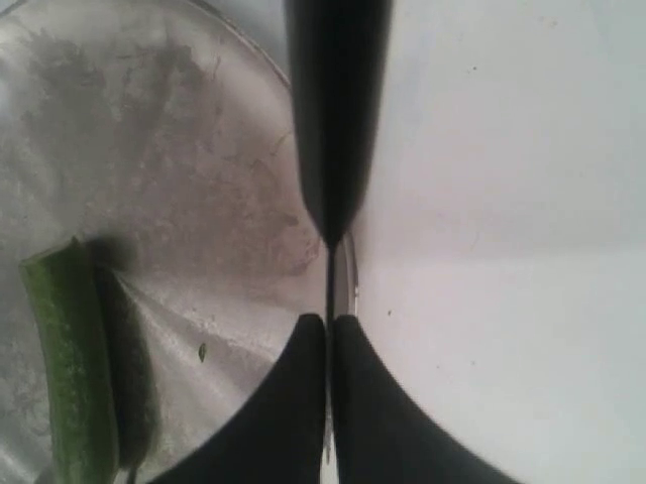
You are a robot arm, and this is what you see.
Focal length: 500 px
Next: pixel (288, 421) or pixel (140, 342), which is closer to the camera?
pixel (288, 421)
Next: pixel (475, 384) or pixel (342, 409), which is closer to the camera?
pixel (342, 409)
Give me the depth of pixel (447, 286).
180 mm
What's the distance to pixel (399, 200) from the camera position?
186 mm
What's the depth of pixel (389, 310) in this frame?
189 mm
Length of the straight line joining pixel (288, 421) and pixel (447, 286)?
118 mm
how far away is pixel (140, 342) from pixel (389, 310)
124 mm
